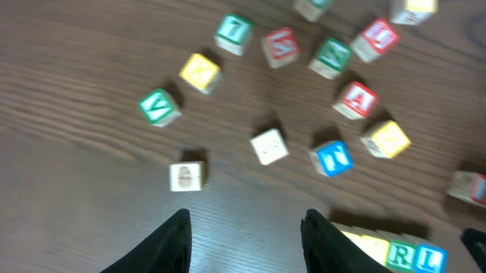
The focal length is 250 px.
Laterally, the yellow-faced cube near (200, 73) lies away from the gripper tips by 4.7 cm left.
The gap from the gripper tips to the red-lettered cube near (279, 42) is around 22.3 cm.
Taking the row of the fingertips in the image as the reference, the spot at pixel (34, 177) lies above it.
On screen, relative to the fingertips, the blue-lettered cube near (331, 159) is higher.
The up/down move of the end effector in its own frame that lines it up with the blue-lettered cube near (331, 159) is 6.5 cm down.
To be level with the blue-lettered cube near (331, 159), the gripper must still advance 15.5 cm.
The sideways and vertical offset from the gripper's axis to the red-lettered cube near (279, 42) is 3.8 cm right and 4.7 cm up.
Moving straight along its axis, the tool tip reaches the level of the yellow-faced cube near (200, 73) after 19.9 cm.
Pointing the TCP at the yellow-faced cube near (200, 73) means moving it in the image up.
